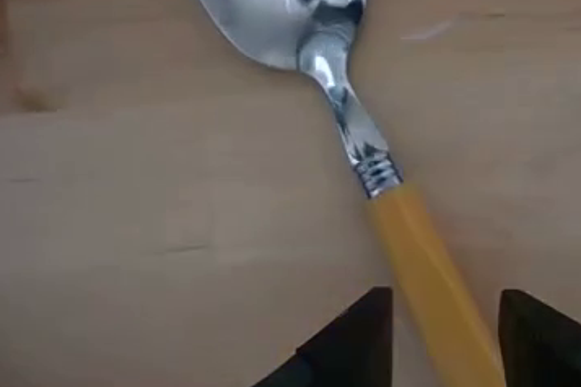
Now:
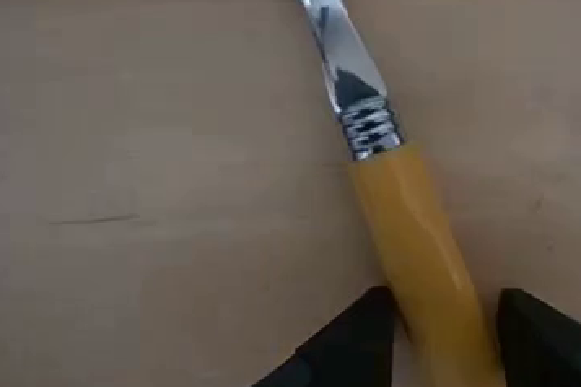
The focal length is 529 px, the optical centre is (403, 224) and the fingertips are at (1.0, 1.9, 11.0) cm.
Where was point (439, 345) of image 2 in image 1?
[444, 346]
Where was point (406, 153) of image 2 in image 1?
[406, 190]
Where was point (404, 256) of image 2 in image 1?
[411, 272]
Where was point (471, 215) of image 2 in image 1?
[465, 241]
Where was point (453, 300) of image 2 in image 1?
[454, 306]
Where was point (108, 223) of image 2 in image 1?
[192, 252]
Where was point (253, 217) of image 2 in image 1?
[298, 246]
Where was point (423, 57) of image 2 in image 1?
[420, 129]
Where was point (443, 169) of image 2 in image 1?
[442, 209]
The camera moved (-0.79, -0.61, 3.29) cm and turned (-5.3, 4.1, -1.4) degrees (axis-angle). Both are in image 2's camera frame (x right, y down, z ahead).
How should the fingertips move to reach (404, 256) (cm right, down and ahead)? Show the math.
In image 1: (411, 272)
Lens distortion: small
Without the rotation = (411, 272) rotated by (5.3, -4.1, 1.4) degrees = (373, 223)
Shift in y = 223 - 256 = -33 px
Pixels from centre = 223 - 224 = -1 px
Depth = (focal length * move down - pixels from centre * move ahead) / shift = (529 * (-0.61) - (-1) * 3.29) / (-33) = (-322.69 - (-3.29)) / (-33) = -319.4 / (-33) = 9.7 cm
Right of the camera = (x - centre x) * depth / focal length = (404 - 403) * 9.7 / 529 = 0.0 cm
Down from the camera = (y - centre y) * depth / focal length = (256 - 224) * 9.7 / 529 = 0.6 cm
From the fingertips = (right, down, depth) - fingertips = (0.0, 0.6, 9.7) - (1.0, 1.9, 11.0) = (-1.0, -1.3, -1.3) cm
If I closed now, would that point be between the fingertips? maybe
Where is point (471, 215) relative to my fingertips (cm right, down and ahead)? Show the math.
In image 1: (465, 241)
Lens distortion: small
Without the rotation = (465, 241) rotated by (5.3, -4.1, 1.4) degrees = (427, 193)
Shift in x = 427 - 471 = -44 px
Pixels from centre = 427 - 403 = 24 px
Depth = (focal length * move right - pixels from centre * move ahead) / shift = (529 * (-0.79) - 24 * 3.29) / (-44) = (-417.91 - 78.96) / (-44) = -496.87 / (-44) = 11.3 cm
Right of the camera = (x - centre x) * depth / focal length = (471 - 403) * 11.3 / 529 = 1.5 cm
Down from the camera = (y - centre y) * depth / focal length = (215 - 224) * 11.3 / 529 = -0.2 cm
From the fingertips = (right, down, depth) - fingertips = (1.5, -0.2, 11.3) - (1.0, 1.9, 11.0) = (0.5, -2.1, 0.3) cm
If I closed now, would that point be between the fingertips? no
